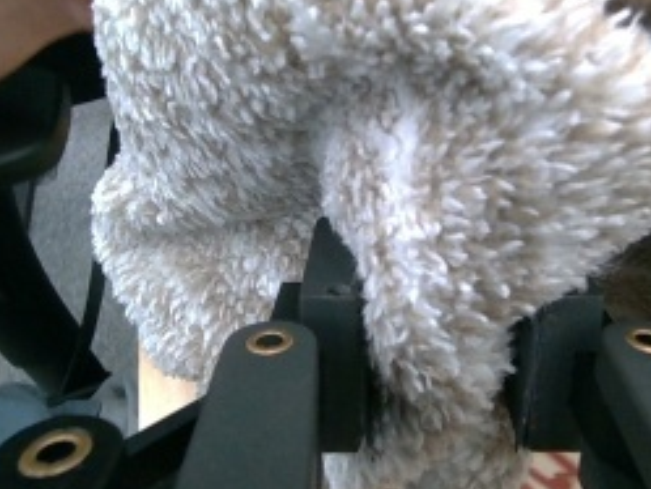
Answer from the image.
[INFO] pixel [445, 9] compared to pixel [108, 24], nearer: Pixel [445, 9].
[INFO] pixel [566, 281] / pixel [445, 9] distance: 3.6 cm.
[INFO] pixel [610, 336] depth: 6.9 cm.
[INFO] pixel [490, 137] observed depth: 6.7 cm.
[INFO] depth reading for pixel [534, 202]: 6.6 cm.
[INFO] pixel [568, 74] distance to camera: 6.1 cm.
